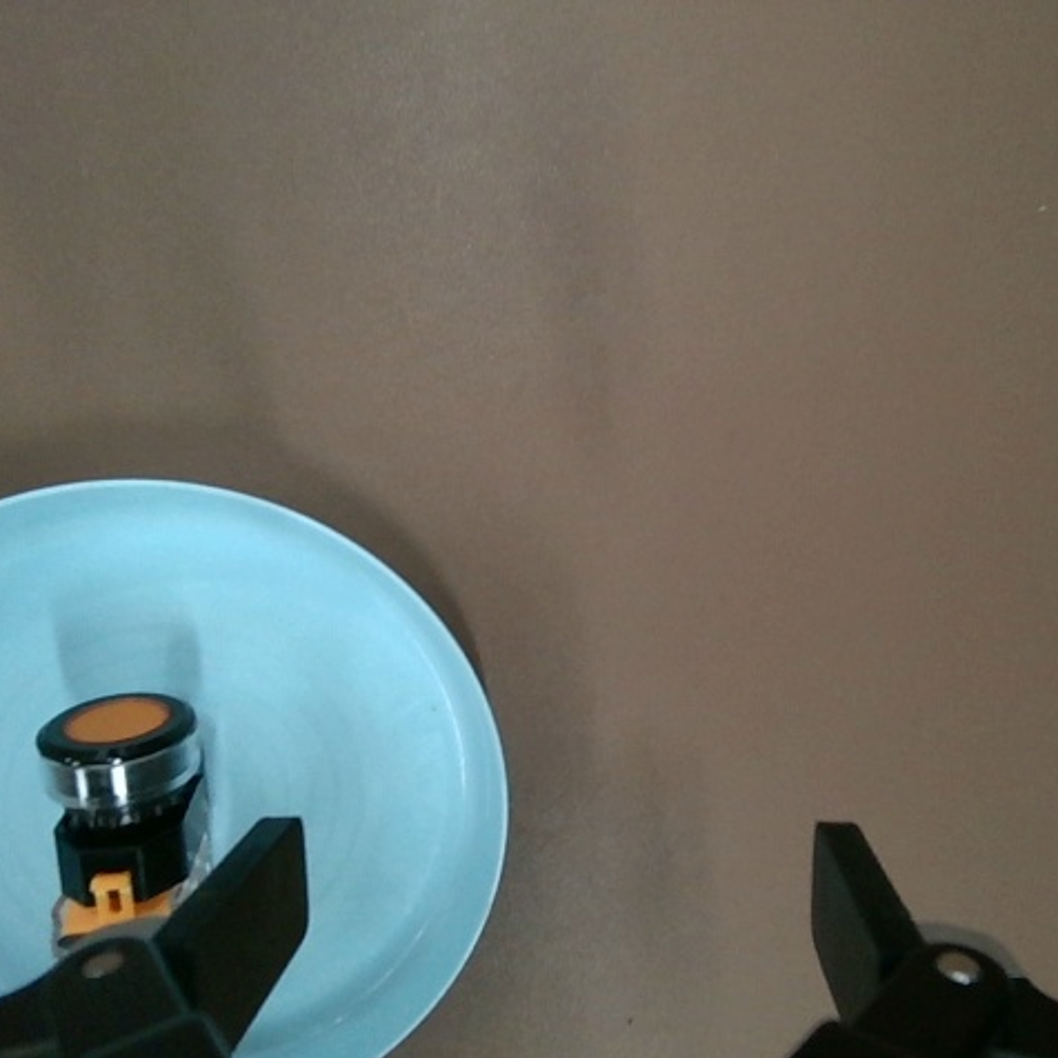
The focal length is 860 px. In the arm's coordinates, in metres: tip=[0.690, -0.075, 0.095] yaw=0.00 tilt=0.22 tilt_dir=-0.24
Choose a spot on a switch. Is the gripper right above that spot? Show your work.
Switch: at (121, 796)
Spot straight below the gripper: (510, 706)
Offset right in the image: about -0.097 m
Offset up in the image: about -0.001 m
Image right, in the arm's axes = (cos(yaw), sin(yaw)) = (cos(0.00), sin(0.00)) = (1.000, 0.000)
Image up, in the arm's axes = (-sin(yaw), cos(yaw)) = (0.000, 1.000)
Move = offset right * image right + offset up * image up = -0.097 * (1.000, 0.000) + (-0.001) * (0.000, 1.000) = (-0.097, -0.001) m
Goal = tip + move = (0.690, -0.075) + (-0.097, -0.001) = (0.593, -0.076) m
Distance to move = sqrt((-0.097)^2 + (-0.001)^2) = 0.097 m
Lined up (within 0.02 m)? 0.097 >= 0.02, so no
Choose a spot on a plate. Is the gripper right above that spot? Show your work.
Plate: at (374, 734)
Spot straight below the gripper: (510, 706)
Offset right in the image: about -0.040 m
Offset up in the image: about -0.004 m
Image right, in the arm's axes = (cos(yaw), sin(yaw)) = (cos(0.00), sin(0.00)) = (1.000, 0.000)
Image up, in the arm's axes = (-sin(yaw), cos(yaw)) = (0.000, 1.000)
Move = offset right * image right + offset up * image up = -0.040 * (1.000, 0.000) + (-0.004) * (0.000, 1.000) = (-0.040, -0.004) m
Goal = tip + move = (0.690, -0.075) + (-0.040, -0.004) = (0.650, -0.079) m
Distance to move = sqrt((-0.040)^2 + (-0.004)^2) = 0.040 m
Lined up (within 0.02 m)? 0.040 >= 0.02, so no
